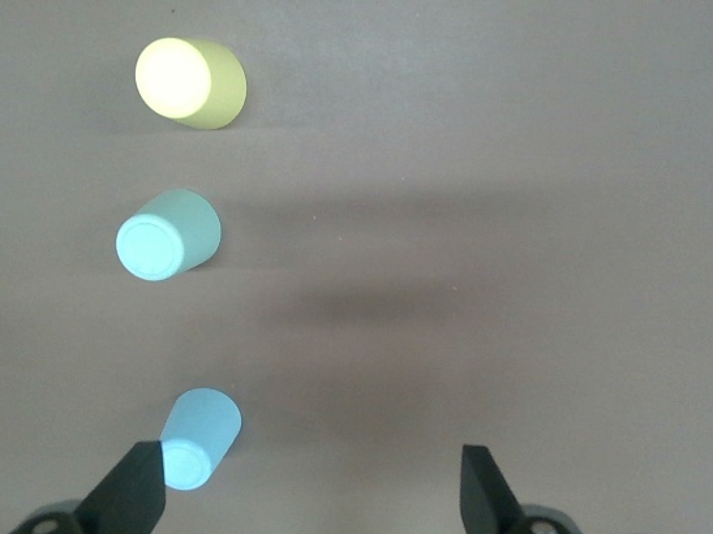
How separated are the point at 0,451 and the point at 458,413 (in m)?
0.516

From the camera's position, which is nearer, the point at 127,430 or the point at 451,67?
the point at 451,67

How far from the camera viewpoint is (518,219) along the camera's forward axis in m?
0.482

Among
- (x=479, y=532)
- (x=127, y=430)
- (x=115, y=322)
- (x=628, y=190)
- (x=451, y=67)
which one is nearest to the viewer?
(x=479, y=532)

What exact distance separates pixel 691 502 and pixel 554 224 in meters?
0.378

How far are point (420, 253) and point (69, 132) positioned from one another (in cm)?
34.7

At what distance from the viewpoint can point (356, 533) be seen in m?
0.589

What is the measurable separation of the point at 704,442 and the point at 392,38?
53.8 cm

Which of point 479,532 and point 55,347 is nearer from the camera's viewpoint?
point 479,532

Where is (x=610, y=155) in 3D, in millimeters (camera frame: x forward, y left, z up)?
(464, -234, 102)

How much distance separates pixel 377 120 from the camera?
1.500ft

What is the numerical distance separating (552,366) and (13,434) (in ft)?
1.949

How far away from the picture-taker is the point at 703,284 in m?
0.499

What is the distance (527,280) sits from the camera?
1.637 ft

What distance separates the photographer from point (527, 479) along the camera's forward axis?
0.566 meters

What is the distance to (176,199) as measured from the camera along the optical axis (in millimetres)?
450

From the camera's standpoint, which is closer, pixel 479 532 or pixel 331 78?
pixel 479 532

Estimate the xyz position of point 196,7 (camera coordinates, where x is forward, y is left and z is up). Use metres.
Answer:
(0.431, 0.138, 0.223)

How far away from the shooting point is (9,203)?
0.480m

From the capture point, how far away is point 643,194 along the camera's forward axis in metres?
0.474

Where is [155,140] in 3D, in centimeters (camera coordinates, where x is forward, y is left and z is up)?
(46.3, 18.5, 11.7)

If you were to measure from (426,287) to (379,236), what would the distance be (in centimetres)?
7.0

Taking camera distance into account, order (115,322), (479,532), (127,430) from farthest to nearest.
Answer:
1. (127,430)
2. (115,322)
3. (479,532)
